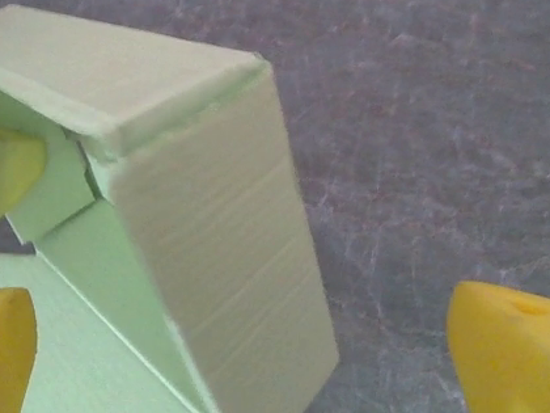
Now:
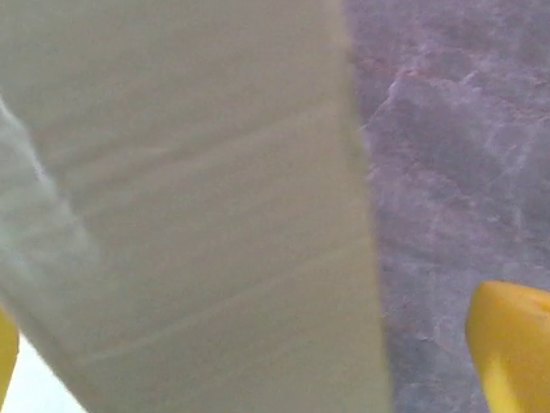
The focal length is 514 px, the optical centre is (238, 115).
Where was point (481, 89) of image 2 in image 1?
[334, 209]
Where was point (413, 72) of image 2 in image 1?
hidden
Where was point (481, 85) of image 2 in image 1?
[333, 206]
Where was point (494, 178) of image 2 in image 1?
[356, 281]
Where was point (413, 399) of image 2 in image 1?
out of view
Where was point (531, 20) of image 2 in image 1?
[359, 149]
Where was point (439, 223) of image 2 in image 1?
hidden
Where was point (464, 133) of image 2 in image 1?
[327, 246]
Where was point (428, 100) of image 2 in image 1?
hidden
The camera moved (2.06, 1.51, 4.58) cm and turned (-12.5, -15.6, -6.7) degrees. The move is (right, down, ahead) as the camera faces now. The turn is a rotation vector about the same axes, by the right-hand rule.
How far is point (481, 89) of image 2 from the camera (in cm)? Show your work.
In image 1: (334, 209)
Lens distortion: small
Corrected for the turn = (334, 209) rotated by (12.5, 15.6, 6.7) degrees = (481, 119)
Disparity in y = 119 - 89 = 30 px
Pixels from centre = 119 - 115 = 4 px
Depth = (focal length * move down - pixels from centre * move ahead) / disparity = (514 * 1.51 - 4 * 4.58) / 30 = (776.14 - 18.32) / 30 = 757.82 / 30 = 25.3 cm
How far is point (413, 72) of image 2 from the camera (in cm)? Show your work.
In image 1: hidden, so can't triangulate
Depth: about 27.1 cm
